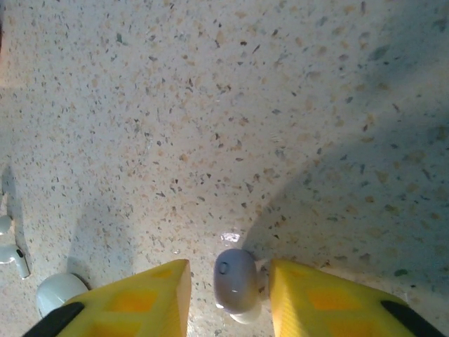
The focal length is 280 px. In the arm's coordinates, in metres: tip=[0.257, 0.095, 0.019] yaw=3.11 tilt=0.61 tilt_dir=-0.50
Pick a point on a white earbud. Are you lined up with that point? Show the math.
White earbud: at (11, 253)
Spot straight below the gripper: (232, 271)
Offset right in the image ≈ -0.213 m
Offset up in the image ≈ -0.056 m (measured in the arm's xy plane; from this camera angle, the point appears above the landing spot)
Image right, in the arm's axes = (cos(yaw), sin(yaw)) = (cos(3.11), sin(3.11)) = (-1.000, 0.032)
Image up, in the arm's axes = (-sin(yaw), cos(yaw)) = (-0.032, -1.000)
Move = offset right × image right + offset up × image up = -0.213 × (-1.000, 0.032) + (-0.056) × (-0.032, -1.000) = (0.215, 0.049) m
Goal = tip + move = (0.257, 0.095) + (0.215, 0.049) = (0.472, 0.144) m
Distance to move = √(0.215² + 0.049²) = 0.221 m
Lined up (within 0.02 m)? 0.221 ≥ 0.02, so no
